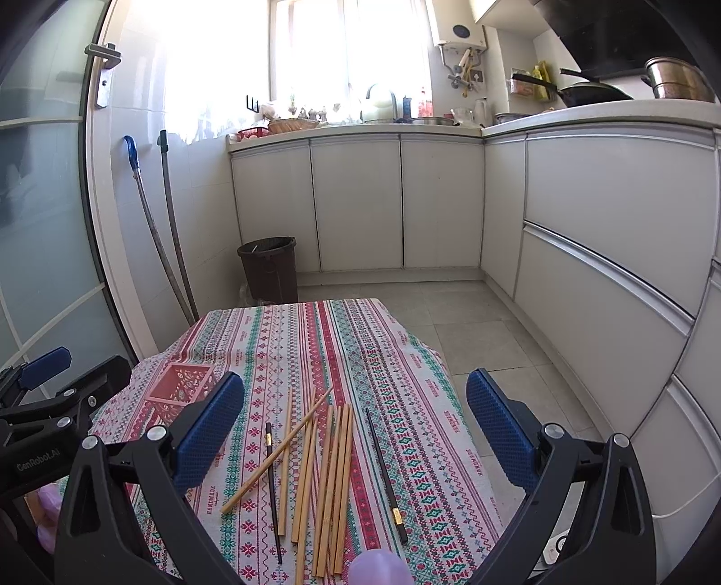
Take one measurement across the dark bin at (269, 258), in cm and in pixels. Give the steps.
True span ≈ 21.9 cm
Edge pixels: (244, 271), (295, 269)
Span in pixels = √((295 - 244)² + (271 - 269)²) = 51 px
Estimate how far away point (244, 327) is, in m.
0.575
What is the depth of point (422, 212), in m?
1.218
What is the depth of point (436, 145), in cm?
107.5
